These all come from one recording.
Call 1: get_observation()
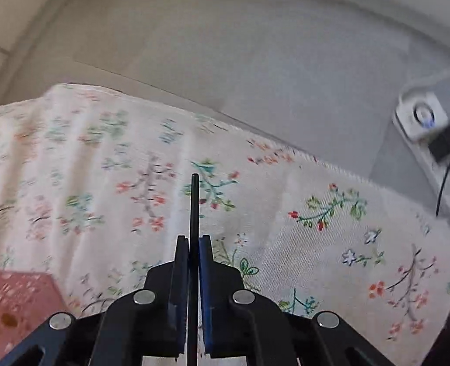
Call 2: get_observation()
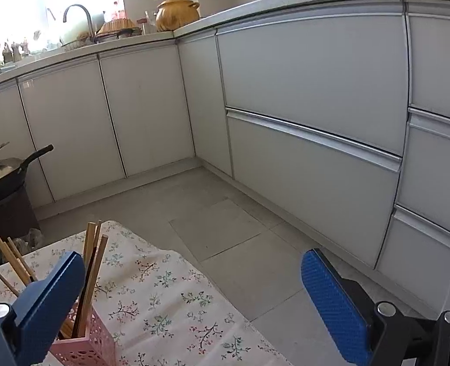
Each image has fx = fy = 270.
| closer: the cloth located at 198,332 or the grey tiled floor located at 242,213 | The cloth |
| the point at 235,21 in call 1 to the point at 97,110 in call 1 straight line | 18 in |
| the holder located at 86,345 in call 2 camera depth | 10 in |
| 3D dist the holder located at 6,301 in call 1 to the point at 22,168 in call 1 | 7 in |
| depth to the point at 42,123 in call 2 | 40 in |
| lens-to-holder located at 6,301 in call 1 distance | 6 in |
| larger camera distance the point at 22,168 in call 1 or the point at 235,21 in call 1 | The point at 235,21 in call 1 |
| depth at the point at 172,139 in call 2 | 55 in |
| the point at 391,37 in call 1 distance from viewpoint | 16 in |
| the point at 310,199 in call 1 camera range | 6 in |
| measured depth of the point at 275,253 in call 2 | 35 in |
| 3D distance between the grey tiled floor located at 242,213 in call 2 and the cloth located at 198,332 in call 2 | 30 in |
